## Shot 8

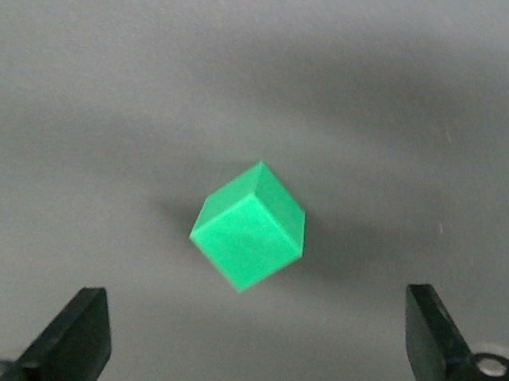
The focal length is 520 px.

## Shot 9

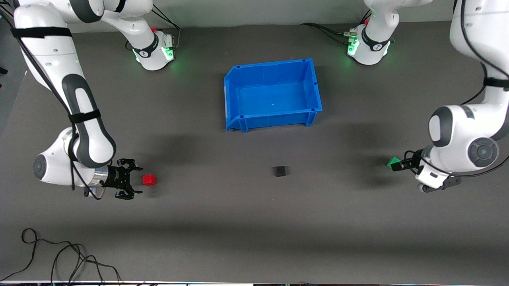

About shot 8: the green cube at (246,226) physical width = 0.047m.
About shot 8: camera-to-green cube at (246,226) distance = 0.214m.
